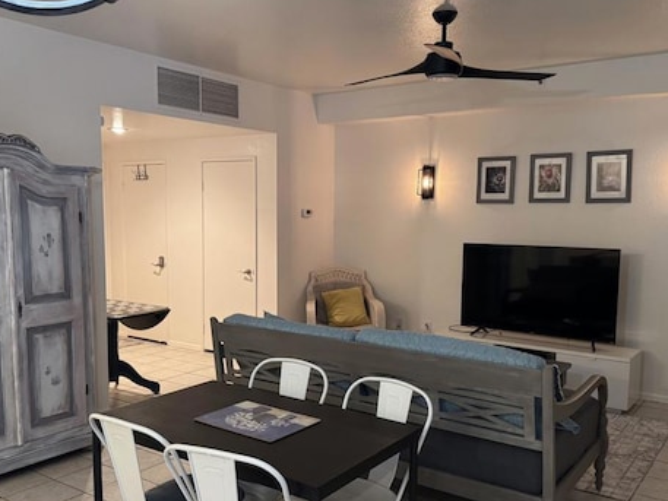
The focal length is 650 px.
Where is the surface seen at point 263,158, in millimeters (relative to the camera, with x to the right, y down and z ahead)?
(-686, -893, 6343)

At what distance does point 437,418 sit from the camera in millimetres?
3027

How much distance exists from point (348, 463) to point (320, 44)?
130 inches

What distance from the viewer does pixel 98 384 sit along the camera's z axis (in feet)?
15.3

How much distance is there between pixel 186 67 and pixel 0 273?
2.47 meters

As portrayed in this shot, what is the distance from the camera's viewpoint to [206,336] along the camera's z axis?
274 inches

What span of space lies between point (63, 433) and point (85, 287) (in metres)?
0.90

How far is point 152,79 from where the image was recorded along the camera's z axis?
4989 mm

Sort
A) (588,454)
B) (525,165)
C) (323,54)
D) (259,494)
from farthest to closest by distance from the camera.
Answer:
(525,165) > (323,54) > (588,454) > (259,494)

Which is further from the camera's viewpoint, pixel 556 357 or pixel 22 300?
pixel 556 357

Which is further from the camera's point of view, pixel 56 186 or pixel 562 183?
pixel 562 183

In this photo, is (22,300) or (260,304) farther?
(260,304)

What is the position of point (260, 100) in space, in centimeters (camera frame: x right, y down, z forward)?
(-67, -138, 602)

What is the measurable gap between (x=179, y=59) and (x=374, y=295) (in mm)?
3078

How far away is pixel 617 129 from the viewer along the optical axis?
17.8 feet

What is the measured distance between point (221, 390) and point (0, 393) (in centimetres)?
145

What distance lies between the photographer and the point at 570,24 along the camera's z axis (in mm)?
4158

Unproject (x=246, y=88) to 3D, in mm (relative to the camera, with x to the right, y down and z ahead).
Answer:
(-787, -1447, 5848)

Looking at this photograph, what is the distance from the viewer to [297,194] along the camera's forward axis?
6.54 m

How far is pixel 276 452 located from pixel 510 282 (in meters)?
3.97

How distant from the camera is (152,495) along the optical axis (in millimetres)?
2428

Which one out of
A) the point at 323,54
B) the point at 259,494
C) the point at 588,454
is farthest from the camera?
the point at 323,54

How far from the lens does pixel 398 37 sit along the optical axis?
4.39 m
